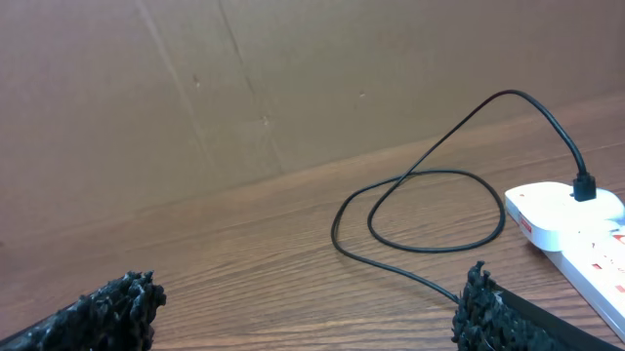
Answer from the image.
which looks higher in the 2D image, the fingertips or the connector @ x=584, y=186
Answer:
The connector @ x=584, y=186.
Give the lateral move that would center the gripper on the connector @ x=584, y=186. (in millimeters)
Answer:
Right 225 mm.
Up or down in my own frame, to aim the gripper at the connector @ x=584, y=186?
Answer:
Down.
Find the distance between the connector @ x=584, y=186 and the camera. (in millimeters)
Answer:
257 mm.
